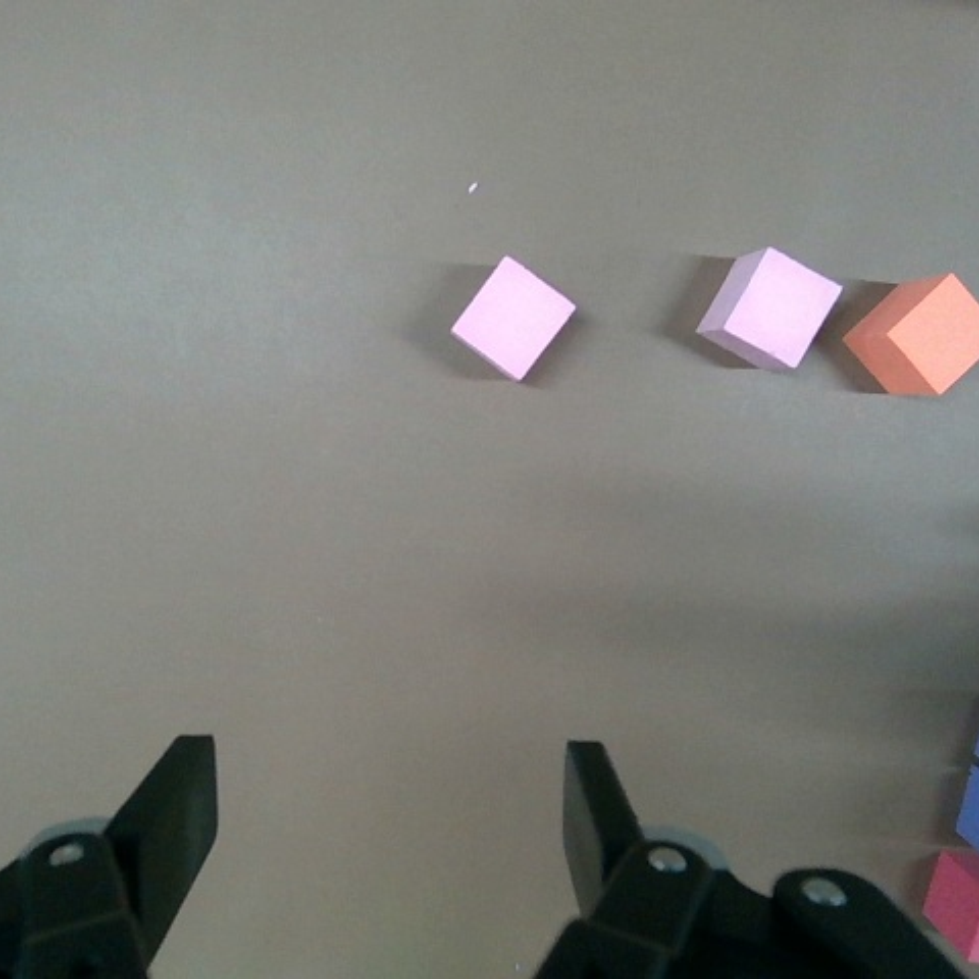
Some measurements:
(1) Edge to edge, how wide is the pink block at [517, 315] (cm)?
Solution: 5.8 cm
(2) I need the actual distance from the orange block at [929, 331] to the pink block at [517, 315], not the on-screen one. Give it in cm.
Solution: 28.7 cm
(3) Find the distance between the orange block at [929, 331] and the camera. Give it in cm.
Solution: 54.4 cm
